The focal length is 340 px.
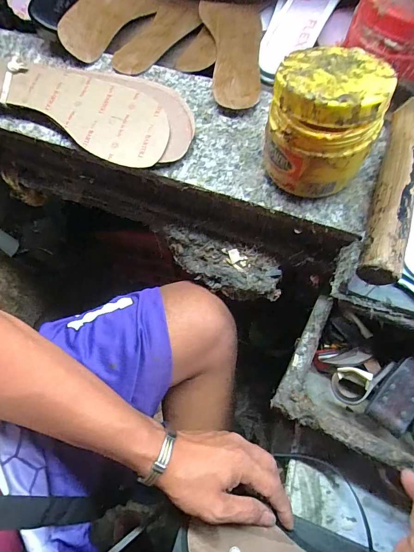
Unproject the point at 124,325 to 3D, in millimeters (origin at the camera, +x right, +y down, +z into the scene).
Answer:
(-100, 60, 414)

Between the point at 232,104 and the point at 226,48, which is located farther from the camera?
the point at 226,48

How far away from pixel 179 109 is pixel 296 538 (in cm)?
47.8

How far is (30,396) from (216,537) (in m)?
0.246

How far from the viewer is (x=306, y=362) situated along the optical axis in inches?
15.11

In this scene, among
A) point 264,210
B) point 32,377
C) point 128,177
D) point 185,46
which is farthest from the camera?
point 185,46

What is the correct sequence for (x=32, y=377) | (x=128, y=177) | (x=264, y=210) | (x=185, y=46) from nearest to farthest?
1. (x=32, y=377)
2. (x=264, y=210)
3. (x=128, y=177)
4. (x=185, y=46)

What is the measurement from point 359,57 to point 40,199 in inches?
18.29

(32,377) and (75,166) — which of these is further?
(75,166)

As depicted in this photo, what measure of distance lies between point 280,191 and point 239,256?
9.6 centimetres

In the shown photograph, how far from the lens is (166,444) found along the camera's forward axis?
0.348 m

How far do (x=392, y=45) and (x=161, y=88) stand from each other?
9.73 inches

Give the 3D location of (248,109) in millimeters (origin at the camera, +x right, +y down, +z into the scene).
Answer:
(47, -187, 383)

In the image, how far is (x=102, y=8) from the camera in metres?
0.438

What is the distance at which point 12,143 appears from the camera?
17.14 inches

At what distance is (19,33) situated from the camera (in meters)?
0.478

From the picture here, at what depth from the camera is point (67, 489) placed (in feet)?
1.316

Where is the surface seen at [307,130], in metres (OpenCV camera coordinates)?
(0.079, -0.114, 0.267)

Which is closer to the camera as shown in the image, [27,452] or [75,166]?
[27,452]

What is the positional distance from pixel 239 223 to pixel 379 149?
0.166 metres

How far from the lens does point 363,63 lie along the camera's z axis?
0.274 m

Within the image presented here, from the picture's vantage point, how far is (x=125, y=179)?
411 mm

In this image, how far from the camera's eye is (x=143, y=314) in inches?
16.41
